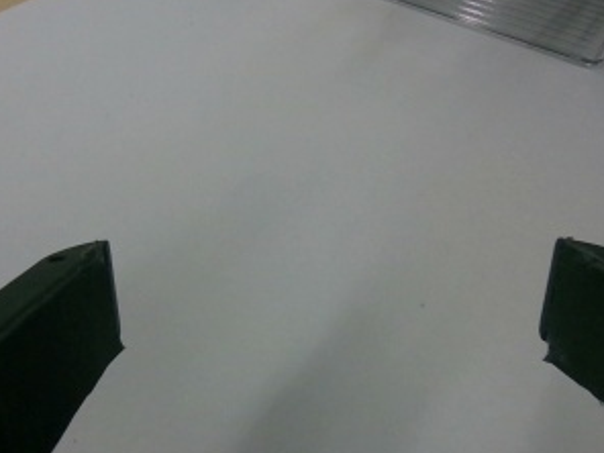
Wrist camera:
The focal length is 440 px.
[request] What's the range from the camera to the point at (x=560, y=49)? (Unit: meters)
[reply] 0.29 m
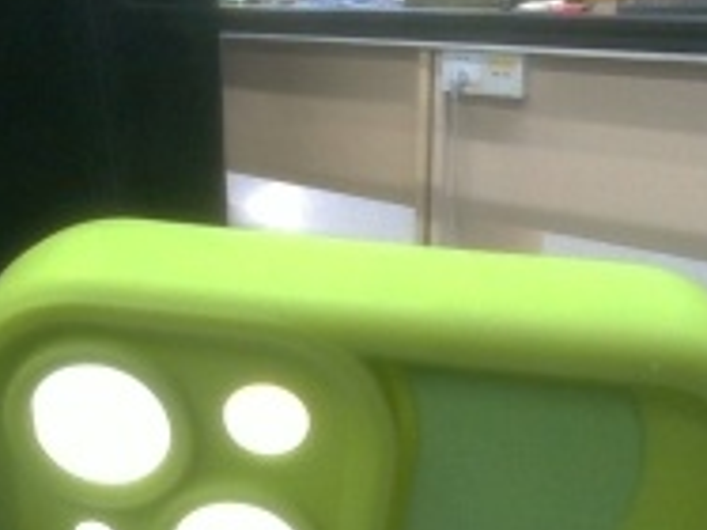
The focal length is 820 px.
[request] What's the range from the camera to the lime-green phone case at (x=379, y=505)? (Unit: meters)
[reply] 0.07 m
